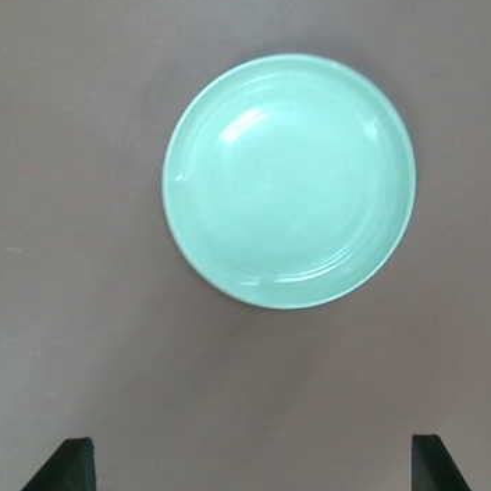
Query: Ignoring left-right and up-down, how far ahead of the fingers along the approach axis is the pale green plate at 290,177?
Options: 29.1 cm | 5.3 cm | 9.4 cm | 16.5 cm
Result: 29.1 cm
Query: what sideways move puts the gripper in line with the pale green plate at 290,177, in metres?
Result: right 0.015 m
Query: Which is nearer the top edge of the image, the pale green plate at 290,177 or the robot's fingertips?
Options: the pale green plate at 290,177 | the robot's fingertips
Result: the pale green plate at 290,177
